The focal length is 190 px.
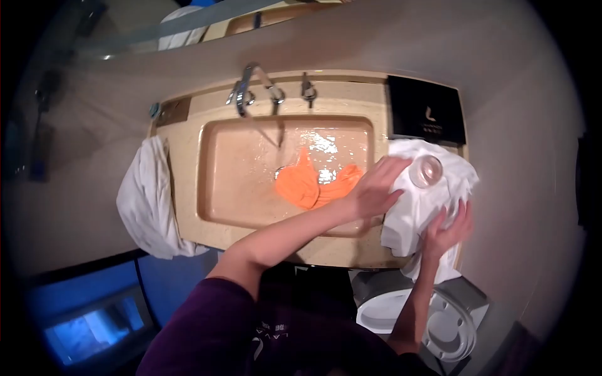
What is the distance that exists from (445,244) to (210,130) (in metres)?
0.814

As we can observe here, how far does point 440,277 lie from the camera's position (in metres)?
0.419

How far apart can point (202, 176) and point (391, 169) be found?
0.641 meters

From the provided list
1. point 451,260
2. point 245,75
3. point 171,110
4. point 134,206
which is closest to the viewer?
point 245,75

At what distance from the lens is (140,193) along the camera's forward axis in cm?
50.7

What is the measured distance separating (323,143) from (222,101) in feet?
1.332

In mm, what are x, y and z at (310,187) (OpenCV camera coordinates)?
(46, 14, 615)

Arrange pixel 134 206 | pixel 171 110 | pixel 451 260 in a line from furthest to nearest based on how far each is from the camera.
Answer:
pixel 171 110 → pixel 134 206 → pixel 451 260

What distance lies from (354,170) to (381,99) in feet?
0.807

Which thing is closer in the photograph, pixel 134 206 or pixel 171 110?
pixel 134 206

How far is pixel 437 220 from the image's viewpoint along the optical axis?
13.91 inches

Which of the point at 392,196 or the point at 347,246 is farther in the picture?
the point at 347,246

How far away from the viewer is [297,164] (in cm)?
64.6

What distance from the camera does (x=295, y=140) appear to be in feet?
2.143

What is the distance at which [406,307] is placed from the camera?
12.98 inches

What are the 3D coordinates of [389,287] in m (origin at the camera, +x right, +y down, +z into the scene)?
(0.704, 0.794, 1.178)

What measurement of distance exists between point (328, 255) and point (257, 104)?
50.9 centimetres

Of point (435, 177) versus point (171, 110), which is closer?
point (435, 177)

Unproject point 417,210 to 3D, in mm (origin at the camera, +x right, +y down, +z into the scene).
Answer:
(338, 77, 457)

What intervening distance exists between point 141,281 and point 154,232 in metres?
2.191

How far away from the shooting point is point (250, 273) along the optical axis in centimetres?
27.3

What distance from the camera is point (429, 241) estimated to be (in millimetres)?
335

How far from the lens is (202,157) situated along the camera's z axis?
65.8 cm
